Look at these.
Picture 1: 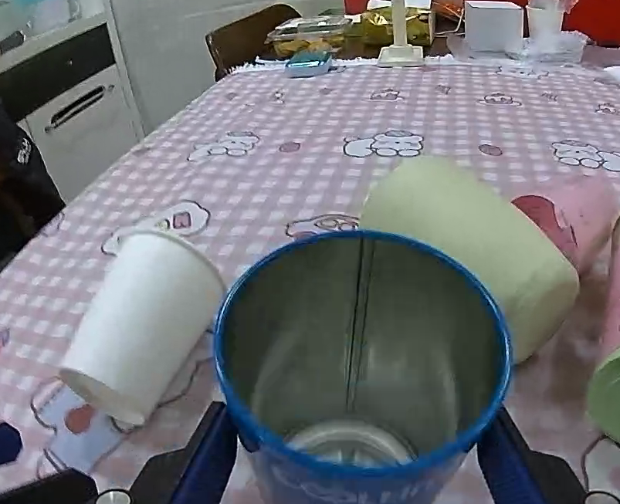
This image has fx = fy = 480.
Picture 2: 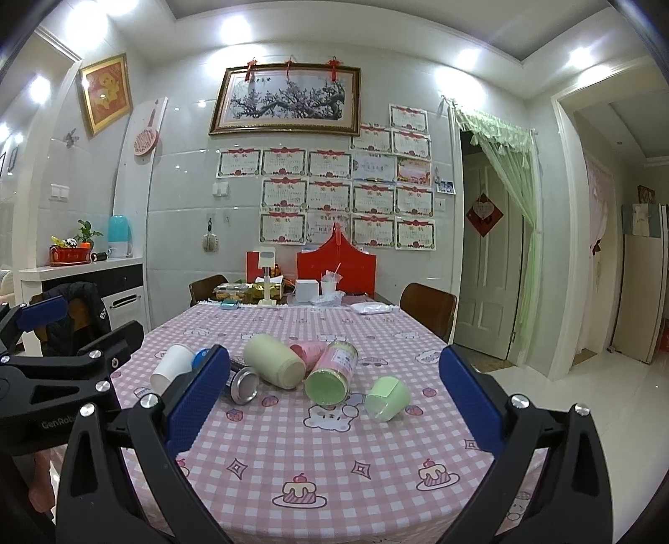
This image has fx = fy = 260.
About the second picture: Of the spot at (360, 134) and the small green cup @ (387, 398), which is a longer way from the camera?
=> the spot at (360, 134)
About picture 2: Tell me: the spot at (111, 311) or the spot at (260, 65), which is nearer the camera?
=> the spot at (111, 311)
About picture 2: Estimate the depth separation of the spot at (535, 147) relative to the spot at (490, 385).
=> 146.7 cm
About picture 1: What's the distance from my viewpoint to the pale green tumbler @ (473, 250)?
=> 20.6 cm
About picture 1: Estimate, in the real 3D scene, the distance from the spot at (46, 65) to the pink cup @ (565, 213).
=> 135.0 cm
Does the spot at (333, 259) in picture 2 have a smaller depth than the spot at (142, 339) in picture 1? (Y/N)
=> N
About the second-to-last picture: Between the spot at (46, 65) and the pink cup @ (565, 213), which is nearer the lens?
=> the pink cup @ (565, 213)
